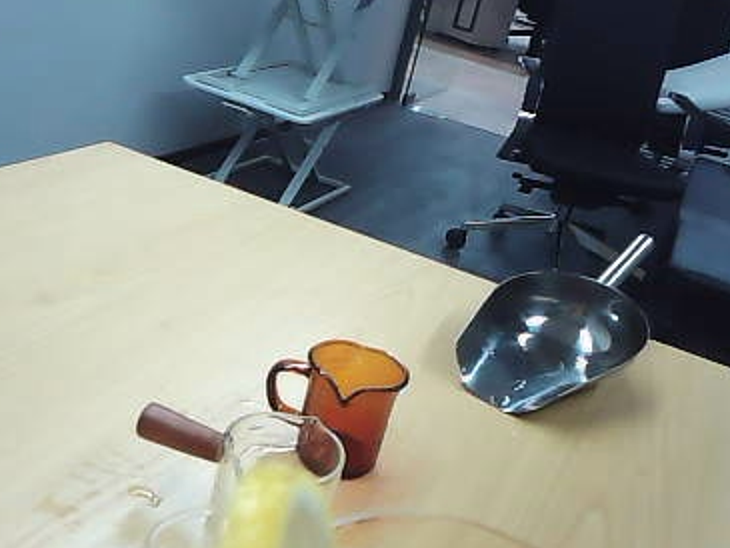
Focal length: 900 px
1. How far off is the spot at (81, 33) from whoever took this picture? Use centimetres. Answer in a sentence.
That's 255.9 centimetres.
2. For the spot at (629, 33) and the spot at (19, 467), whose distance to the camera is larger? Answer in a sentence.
It's the spot at (629, 33).
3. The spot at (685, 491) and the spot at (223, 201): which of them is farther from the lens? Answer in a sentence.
The spot at (223, 201) is farther.
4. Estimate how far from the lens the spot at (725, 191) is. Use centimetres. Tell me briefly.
About 355.1 centimetres from the camera.
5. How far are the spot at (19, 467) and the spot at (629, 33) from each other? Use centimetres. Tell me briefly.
Around 282.3 centimetres.
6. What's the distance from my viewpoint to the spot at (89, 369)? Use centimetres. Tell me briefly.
55.5 centimetres, roughly.
